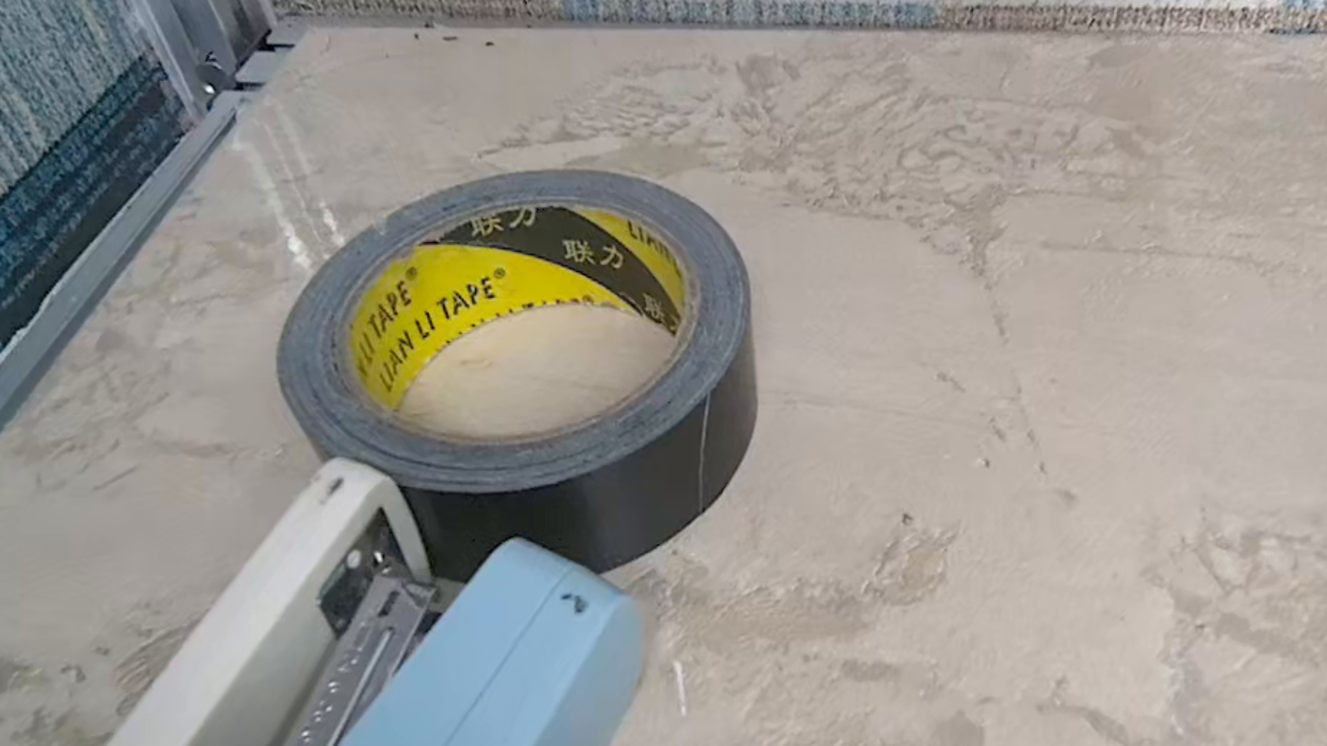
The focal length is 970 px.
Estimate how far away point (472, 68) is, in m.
0.353
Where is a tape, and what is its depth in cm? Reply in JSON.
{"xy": [556, 238], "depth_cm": 25.4}
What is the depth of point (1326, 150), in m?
0.309
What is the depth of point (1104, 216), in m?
0.290
